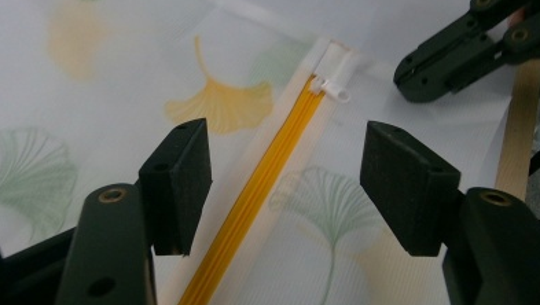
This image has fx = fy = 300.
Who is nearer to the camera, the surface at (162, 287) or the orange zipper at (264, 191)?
surface at (162, 287)
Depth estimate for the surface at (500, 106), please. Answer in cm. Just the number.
18.5
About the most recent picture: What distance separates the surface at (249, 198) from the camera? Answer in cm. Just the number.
13.8
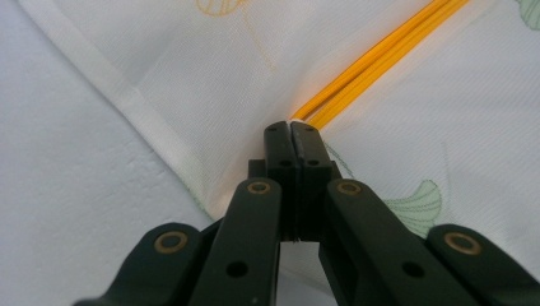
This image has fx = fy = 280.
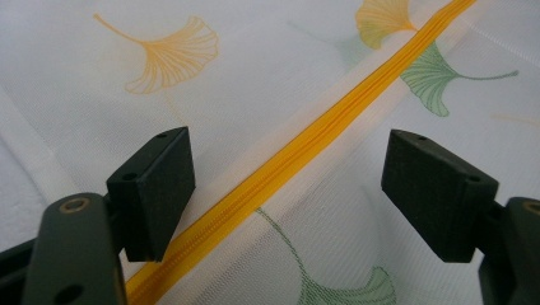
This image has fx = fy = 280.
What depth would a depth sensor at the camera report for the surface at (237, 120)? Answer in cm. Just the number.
14.7
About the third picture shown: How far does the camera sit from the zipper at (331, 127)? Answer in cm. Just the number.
15.0
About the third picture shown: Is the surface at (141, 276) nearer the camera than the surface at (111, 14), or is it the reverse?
surface at (141, 276)
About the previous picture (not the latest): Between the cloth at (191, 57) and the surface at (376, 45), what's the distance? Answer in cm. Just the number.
8.8
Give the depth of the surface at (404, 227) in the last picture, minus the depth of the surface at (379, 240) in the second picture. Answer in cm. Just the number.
6.7
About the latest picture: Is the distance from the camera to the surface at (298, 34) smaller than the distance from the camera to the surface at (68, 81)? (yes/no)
no
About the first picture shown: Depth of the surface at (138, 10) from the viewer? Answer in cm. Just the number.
17.4
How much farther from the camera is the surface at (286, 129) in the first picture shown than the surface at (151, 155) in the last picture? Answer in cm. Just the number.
7.5
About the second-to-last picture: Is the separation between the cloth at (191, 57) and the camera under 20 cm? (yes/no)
yes
